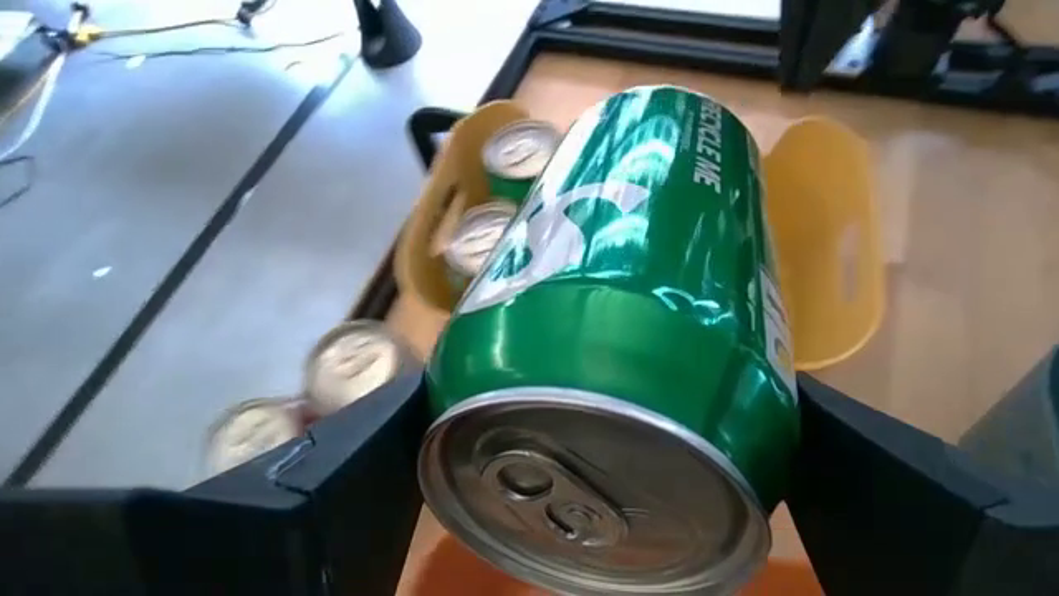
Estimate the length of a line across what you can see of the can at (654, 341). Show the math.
Real size ≈ 6.0 cm
Edge pixels: (439, 341), (790, 341)
Apparent size = 790 − 439 = 351 px
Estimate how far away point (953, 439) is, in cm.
35.5
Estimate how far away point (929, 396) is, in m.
0.37
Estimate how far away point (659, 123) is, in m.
0.12
